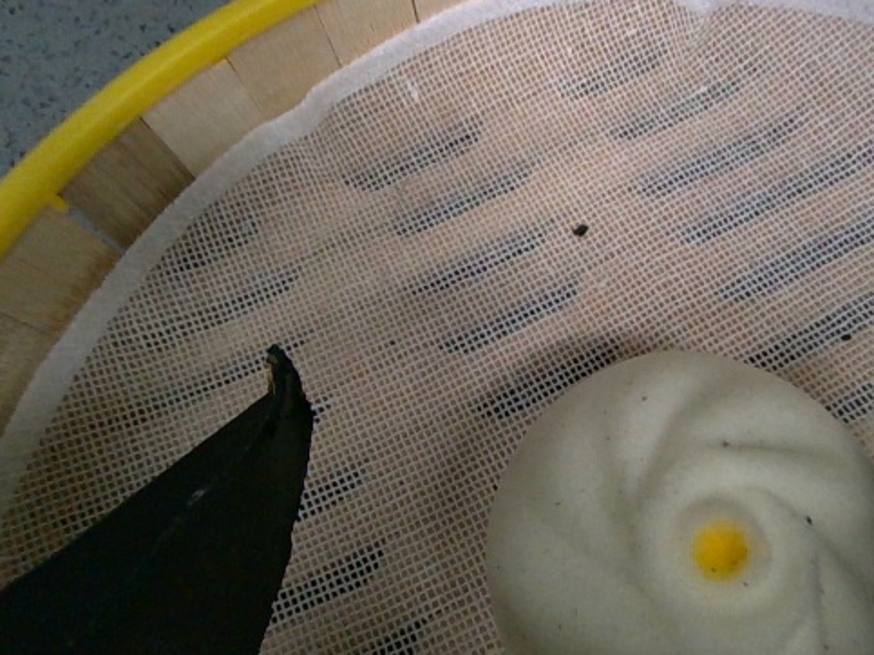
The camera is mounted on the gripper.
the cream-white bun sideways distance from gripper (centimeters; positive means left) = -0.9
the cream-white bun z-depth (centimeters) = 7.9
